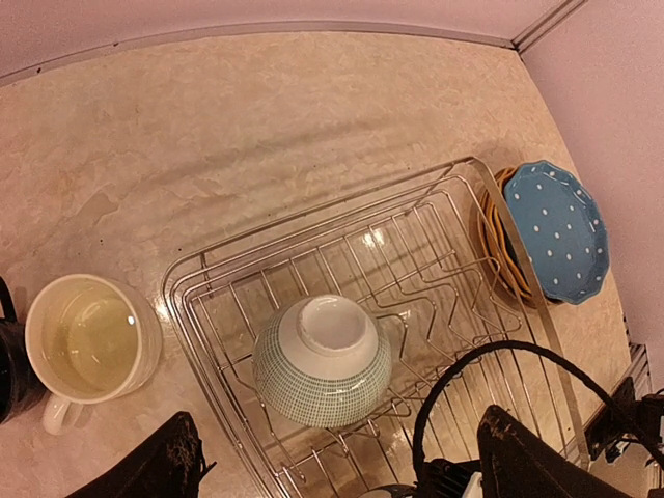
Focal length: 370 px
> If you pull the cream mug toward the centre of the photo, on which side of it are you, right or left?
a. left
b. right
b. right
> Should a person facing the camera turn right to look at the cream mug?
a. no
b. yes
b. yes
